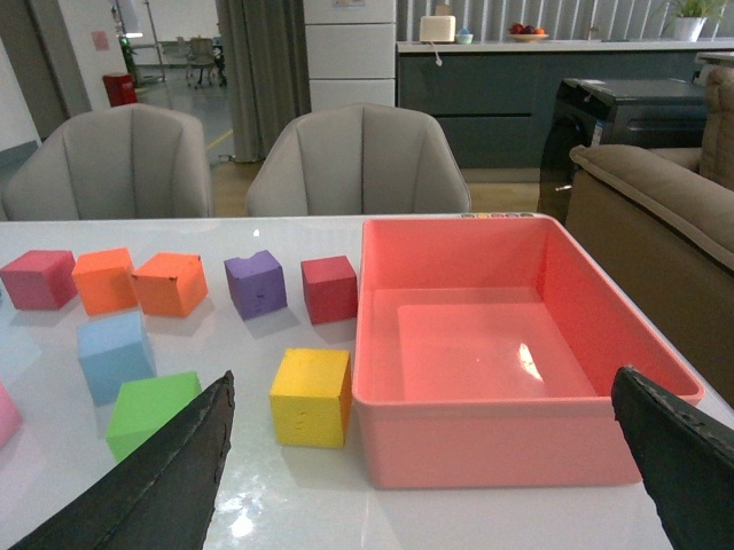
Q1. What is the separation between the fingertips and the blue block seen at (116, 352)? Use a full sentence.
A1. The blue block seen at (116, 352) is located 16.4 inches from the end effector's fingertips.

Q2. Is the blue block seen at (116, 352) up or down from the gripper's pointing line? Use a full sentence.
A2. In the end effector's frame, pointing straight at the blue block seen at (116, 352) requires the gripper to move down.

